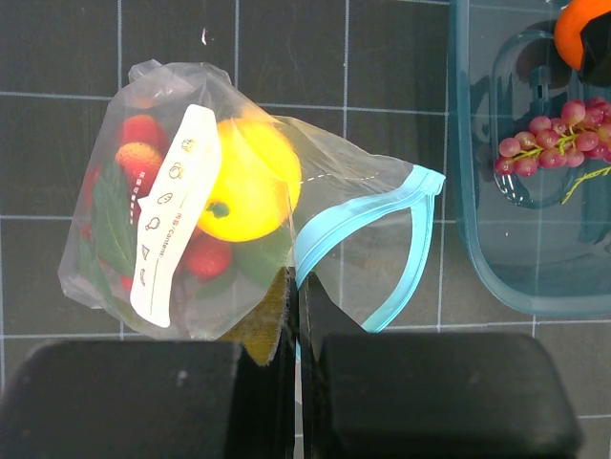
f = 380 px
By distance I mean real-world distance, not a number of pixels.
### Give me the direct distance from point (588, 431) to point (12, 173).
I get 0.644 m.

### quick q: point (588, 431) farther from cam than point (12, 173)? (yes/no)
Yes.

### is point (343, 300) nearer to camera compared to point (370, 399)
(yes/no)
No.

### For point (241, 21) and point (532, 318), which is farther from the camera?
Point (532, 318) sits farther back.

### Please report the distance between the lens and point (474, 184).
It's roughly 0.381 m from the lens.

